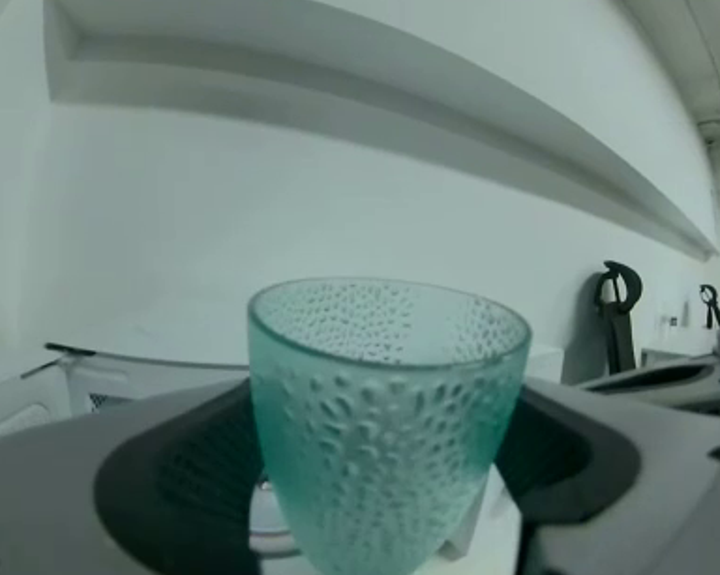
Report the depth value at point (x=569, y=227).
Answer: Roughly 72.8 cm.
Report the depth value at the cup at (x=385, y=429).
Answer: Roughly 4.7 cm.
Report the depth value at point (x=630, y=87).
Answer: Roughly 68.8 cm.
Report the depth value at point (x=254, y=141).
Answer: Roughly 42.6 cm.
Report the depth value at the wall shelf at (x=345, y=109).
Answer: Roughly 47.3 cm.
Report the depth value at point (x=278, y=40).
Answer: Roughly 37.5 cm.
